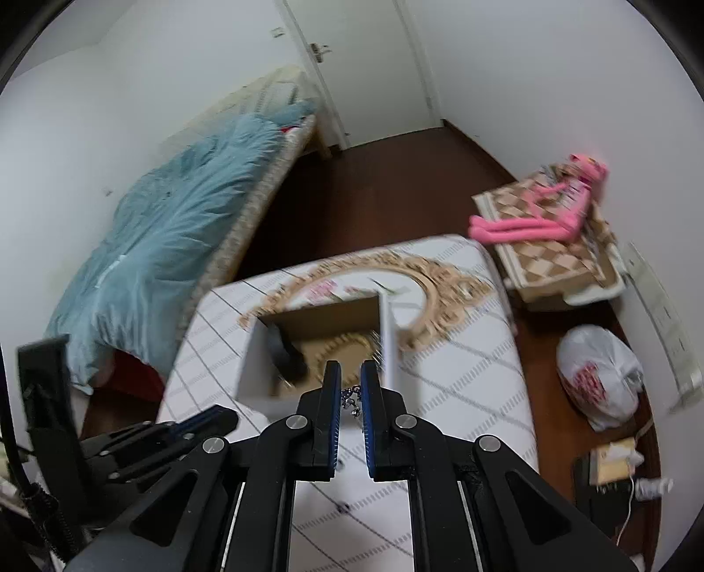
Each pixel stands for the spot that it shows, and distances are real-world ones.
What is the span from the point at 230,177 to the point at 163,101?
216.2 cm

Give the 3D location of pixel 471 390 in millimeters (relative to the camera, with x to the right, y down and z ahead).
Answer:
(133, 100, 265)

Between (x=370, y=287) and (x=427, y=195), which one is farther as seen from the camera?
(x=427, y=195)

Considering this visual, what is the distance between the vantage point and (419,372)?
11.85 inches

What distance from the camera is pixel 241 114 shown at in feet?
5.654

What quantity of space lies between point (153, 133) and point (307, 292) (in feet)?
9.443

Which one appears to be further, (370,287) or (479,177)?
(479,177)

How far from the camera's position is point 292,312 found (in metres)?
0.339

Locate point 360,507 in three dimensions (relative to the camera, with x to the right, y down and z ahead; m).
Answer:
(0.011, 0.215, 0.221)

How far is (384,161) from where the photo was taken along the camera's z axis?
176.2cm

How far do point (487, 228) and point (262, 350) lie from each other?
682 mm

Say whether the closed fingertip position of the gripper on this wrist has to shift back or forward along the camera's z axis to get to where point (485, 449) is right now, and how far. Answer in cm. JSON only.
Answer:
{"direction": "back", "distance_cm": 7.4}

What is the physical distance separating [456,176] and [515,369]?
140.9cm

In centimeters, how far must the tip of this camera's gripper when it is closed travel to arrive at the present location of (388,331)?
14.3

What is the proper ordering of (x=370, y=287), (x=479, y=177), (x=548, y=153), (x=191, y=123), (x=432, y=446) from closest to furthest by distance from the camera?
(x=432, y=446), (x=370, y=287), (x=548, y=153), (x=479, y=177), (x=191, y=123)

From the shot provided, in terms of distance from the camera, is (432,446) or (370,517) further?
(370,517)

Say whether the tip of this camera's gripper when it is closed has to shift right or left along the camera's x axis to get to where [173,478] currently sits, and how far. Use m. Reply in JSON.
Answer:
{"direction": "left", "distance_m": 0.043}

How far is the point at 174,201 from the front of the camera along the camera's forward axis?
0.957m

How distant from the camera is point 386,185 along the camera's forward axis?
59.44 inches

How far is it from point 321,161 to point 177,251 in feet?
6.442

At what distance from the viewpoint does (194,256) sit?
0.583 metres

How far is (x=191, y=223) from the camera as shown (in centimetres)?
60.6

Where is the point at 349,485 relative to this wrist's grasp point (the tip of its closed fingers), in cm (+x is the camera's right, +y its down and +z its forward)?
(-0.2, 16.2, 11.1)

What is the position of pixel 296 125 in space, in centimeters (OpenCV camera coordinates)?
(-34.0, -110.5, 144.9)

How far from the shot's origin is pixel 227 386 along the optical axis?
37.8 centimetres

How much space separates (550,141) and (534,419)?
902 mm

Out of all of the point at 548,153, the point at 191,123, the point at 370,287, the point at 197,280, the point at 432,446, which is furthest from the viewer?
the point at 191,123
